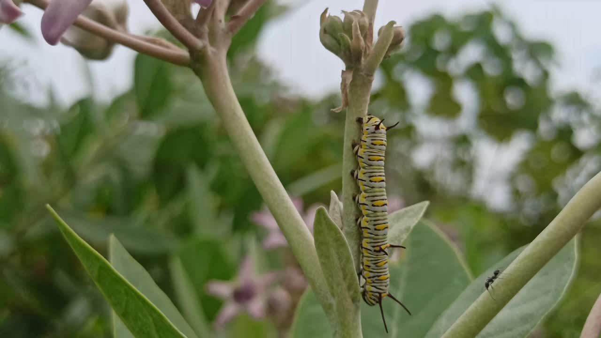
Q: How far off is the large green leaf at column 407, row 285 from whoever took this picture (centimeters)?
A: 27 cm
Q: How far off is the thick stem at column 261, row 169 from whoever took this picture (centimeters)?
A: 20 cm
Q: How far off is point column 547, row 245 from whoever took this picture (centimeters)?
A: 18 cm
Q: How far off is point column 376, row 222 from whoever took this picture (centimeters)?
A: 21 cm
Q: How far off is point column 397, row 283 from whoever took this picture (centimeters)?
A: 27 cm
